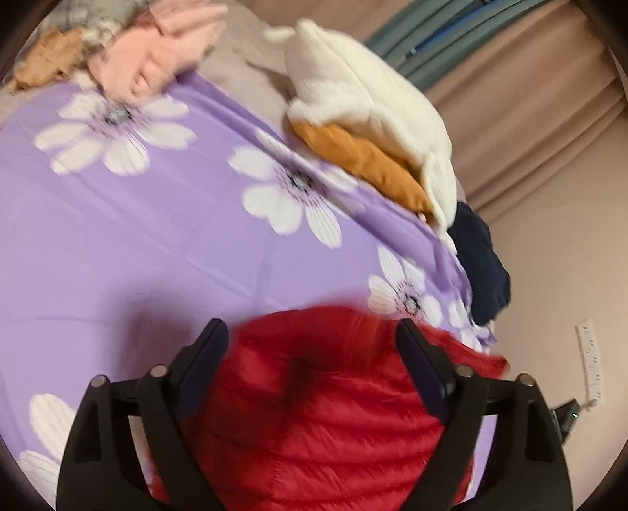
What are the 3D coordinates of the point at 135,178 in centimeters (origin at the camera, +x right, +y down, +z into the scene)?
(-22.2, -9.7, 22.6)

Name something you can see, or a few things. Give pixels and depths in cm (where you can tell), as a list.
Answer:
- white fleece (360, 98): 33.4 cm
- orange garment (365, 161): 39.7 cm
- pink garment (157, 59)
- red quilted jacket (314, 412)
- power strip (590, 361)
- navy garment (478, 259): 55.9 cm

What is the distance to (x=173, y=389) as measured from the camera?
0.205 feet

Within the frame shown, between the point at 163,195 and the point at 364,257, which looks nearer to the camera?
the point at 163,195

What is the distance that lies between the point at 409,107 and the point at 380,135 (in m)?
0.10

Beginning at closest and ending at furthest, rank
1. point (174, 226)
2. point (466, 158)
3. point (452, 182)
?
point (174, 226) → point (452, 182) → point (466, 158)

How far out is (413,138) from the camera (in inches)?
15.73

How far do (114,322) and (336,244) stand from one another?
1.070 feet

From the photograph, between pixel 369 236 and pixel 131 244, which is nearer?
pixel 131 244

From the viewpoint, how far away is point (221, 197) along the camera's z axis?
29.7 centimetres

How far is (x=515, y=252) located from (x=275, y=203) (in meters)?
1.54

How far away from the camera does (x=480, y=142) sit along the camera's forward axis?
0.98 meters

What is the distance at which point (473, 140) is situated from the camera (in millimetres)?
984

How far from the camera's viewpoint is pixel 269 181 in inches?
14.26

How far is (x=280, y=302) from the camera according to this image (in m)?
0.28

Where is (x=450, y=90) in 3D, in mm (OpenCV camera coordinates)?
(642, -783, 802)

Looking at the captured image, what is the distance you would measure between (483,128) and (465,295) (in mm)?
987

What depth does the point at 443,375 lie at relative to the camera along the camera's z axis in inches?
2.72
